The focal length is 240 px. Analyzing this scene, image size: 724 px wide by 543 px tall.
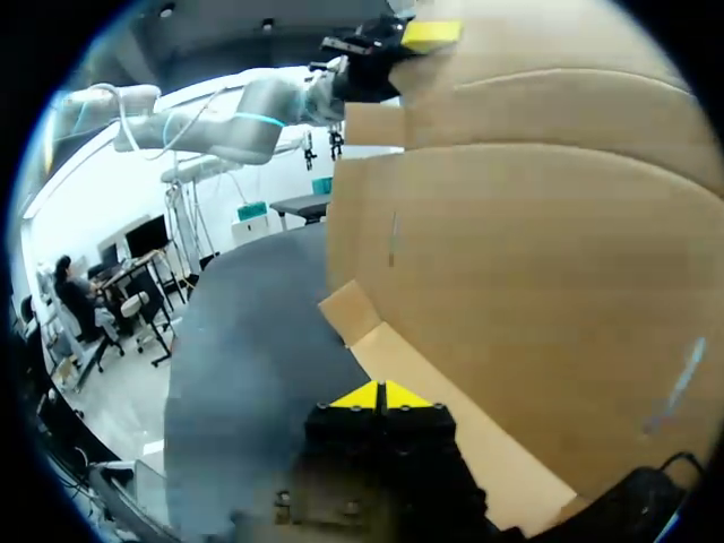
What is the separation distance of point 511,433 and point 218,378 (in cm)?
22.5

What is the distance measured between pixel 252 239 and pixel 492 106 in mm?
2825

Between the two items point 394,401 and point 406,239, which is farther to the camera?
point 406,239

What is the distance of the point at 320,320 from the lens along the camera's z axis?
23.6 centimetres

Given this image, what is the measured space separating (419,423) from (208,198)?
9.852 feet

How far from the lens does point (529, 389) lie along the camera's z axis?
93 millimetres

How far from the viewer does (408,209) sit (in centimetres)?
15.4

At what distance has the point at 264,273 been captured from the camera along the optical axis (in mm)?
367

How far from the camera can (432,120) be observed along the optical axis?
0.409ft

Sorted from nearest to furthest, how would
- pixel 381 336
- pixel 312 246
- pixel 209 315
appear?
pixel 381 336, pixel 209 315, pixel 312 246

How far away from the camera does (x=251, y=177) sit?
2.259 metres

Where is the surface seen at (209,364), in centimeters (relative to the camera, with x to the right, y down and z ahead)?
(-16.2, 7.1, 17.7)

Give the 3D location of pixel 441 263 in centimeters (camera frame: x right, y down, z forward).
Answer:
(3.8, -1.6, 13.8)

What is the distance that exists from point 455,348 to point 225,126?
1.449 ft

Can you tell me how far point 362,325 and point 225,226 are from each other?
288.4 cm

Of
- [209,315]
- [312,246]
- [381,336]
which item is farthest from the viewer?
[312,246]

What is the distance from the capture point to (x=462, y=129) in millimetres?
107

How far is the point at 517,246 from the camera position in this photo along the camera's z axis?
0.093 m

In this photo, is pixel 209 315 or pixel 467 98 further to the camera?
pixel 209 315

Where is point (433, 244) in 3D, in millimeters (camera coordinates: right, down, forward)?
(34, -28, 140)

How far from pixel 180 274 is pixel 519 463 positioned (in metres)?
3.266

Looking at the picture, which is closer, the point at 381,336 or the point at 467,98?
the point at 467,98

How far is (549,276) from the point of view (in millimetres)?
81
